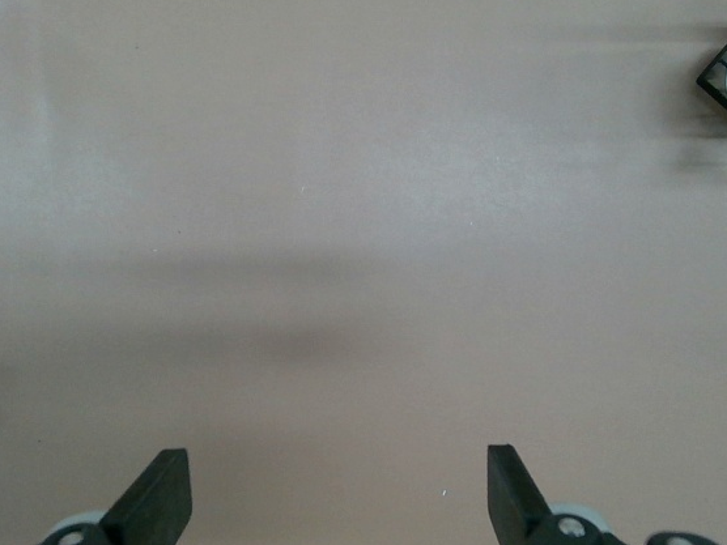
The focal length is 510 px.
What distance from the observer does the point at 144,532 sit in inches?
4.75

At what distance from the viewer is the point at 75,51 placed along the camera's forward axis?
0.561 meters

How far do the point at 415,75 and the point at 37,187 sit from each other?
1.465 feet

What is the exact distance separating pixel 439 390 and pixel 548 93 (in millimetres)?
352

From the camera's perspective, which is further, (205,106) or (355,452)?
(355,452)

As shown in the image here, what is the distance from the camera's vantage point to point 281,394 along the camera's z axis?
0.599 m

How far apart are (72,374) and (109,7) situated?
422mm

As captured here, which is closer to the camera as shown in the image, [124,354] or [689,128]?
[689,128]

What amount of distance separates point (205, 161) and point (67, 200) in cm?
16.9

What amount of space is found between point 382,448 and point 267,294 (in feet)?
0.747

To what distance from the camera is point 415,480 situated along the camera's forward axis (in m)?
0.604

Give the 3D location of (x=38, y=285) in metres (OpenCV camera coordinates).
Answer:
(-0.381, 0.015, 0.597)

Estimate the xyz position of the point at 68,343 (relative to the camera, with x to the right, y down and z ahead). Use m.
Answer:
(-0.350, 0.084, 0.604)

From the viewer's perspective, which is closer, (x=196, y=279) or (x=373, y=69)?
(x=373, y=69)

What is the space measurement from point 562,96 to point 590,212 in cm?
13.0

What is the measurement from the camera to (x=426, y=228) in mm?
565

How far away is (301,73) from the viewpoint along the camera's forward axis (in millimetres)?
551

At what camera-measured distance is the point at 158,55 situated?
1.825ft

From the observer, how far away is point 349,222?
0.569m

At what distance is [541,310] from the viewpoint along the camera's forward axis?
1.870 ft

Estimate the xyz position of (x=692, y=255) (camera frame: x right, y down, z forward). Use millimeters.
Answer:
(368, -19, 553)
